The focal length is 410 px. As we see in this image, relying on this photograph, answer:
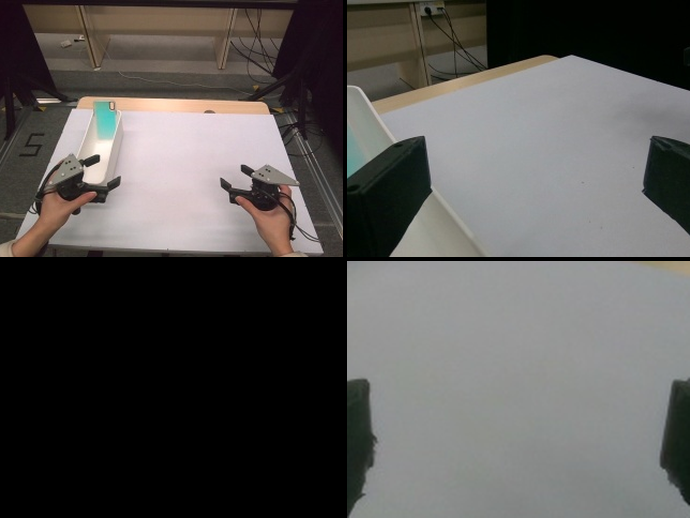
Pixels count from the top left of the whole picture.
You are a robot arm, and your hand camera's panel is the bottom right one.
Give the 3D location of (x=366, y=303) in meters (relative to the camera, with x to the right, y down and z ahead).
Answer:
(-0.136, -0.077, 0.351)

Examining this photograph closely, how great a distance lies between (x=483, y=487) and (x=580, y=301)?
20.0 centimetres

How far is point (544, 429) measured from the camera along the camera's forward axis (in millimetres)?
252

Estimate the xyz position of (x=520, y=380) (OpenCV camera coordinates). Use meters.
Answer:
(0.001, -0.007, 0.283)

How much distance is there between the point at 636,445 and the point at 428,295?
223 mm

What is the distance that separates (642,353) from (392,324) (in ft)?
0.646

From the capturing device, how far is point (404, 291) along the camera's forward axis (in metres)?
0.366

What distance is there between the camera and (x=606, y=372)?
0.290 meters

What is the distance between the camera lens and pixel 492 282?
378mm

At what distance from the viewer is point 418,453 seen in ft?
0.775

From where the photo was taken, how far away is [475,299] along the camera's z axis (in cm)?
35.6

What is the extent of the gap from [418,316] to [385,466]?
0.153 m

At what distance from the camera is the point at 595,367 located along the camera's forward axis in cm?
29.4

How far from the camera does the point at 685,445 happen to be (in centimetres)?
9.4

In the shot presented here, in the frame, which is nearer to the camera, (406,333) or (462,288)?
(406,333)

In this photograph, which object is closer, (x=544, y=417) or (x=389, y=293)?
(x=544, y=417)

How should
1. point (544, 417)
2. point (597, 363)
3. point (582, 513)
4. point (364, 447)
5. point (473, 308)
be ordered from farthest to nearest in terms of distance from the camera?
1. point (473, 308)
2. point (597, 363)
3. point (544, 417)
4. point (582, 513)
5. point (364, 447)
